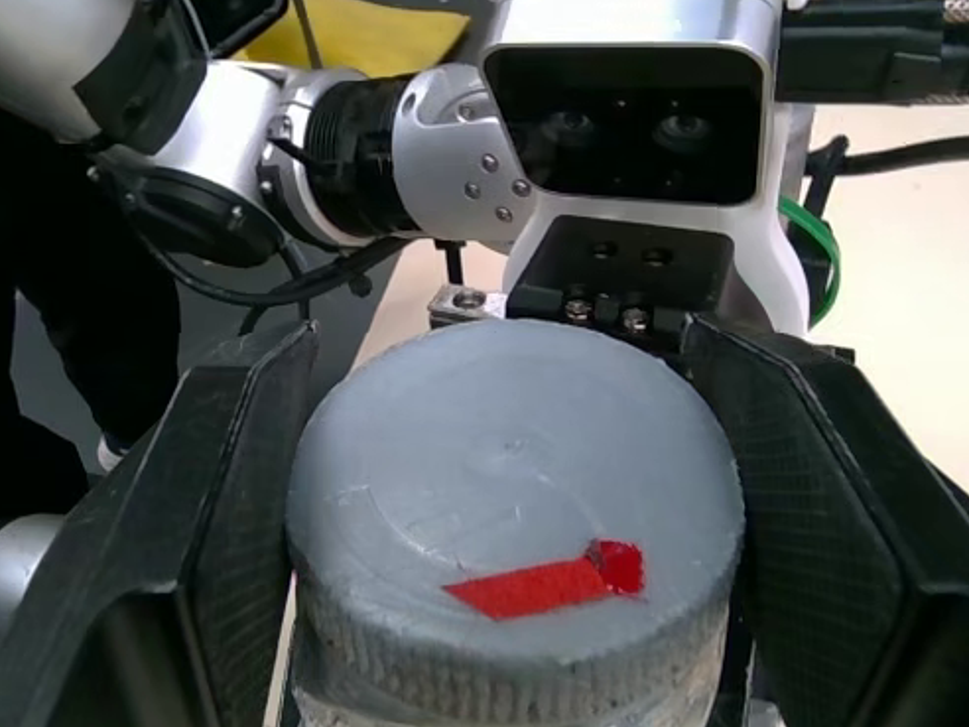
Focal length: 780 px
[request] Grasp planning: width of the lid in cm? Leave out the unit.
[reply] 4.4
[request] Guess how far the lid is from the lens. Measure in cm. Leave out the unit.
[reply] 7.1
